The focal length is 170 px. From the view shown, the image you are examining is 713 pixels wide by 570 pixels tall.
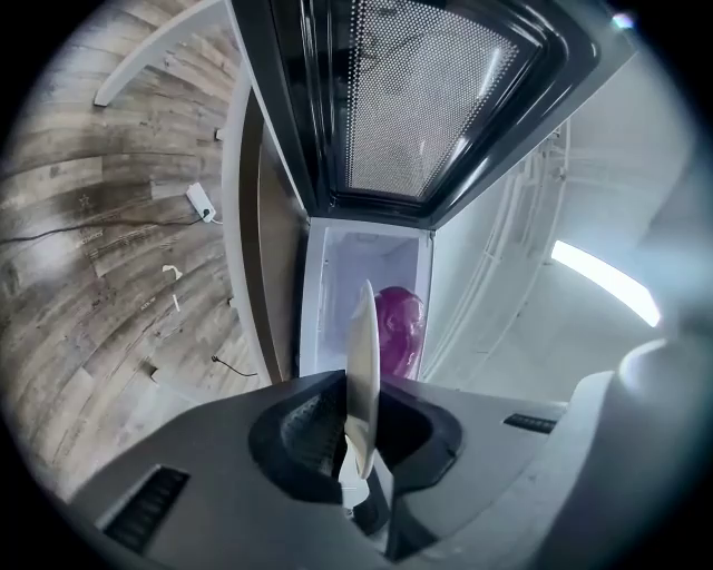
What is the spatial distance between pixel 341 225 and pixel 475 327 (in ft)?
10.686

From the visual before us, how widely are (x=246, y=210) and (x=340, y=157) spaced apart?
0.117 metres

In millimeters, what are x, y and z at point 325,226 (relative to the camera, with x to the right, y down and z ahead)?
(-55, -102, 289)

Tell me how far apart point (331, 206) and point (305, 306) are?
174mm

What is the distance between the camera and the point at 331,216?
0.888 feet

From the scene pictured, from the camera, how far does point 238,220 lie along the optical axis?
0.513ft

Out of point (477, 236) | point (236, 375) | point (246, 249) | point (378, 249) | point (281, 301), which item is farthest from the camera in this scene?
point (477, 236)

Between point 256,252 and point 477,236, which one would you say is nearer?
point 256,252

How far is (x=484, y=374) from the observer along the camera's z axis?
2615 millimetres

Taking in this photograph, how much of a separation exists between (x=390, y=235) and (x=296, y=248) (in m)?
0.170

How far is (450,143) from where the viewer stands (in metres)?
0.122

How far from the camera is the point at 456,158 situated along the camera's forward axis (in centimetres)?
13.7

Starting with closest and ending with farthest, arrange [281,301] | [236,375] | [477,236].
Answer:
[281,301] → [236,375] → [477,236]

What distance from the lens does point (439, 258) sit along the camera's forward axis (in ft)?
7.760

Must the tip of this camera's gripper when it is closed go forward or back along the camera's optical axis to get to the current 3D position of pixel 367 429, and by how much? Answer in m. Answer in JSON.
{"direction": "back", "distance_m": 0.032}

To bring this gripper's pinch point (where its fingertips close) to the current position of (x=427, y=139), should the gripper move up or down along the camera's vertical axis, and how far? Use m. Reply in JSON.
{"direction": "up", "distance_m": 0.193}

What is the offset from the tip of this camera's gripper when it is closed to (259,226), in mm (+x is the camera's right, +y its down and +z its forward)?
(-111, -114, 49)

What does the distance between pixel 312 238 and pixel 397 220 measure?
15.0cm

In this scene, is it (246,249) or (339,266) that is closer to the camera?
(246,249)

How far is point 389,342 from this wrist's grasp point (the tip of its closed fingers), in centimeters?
2.5

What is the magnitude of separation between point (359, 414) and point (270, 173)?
235 mm

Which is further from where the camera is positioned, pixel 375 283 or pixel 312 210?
pixel 375 283

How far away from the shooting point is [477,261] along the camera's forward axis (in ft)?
7.577

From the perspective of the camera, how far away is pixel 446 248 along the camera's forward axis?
2.289 m

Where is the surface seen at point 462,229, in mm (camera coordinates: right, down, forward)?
(1543, -783, 2147)

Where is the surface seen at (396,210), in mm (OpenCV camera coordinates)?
(62, -115, 248)

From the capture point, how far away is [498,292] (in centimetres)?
227.2
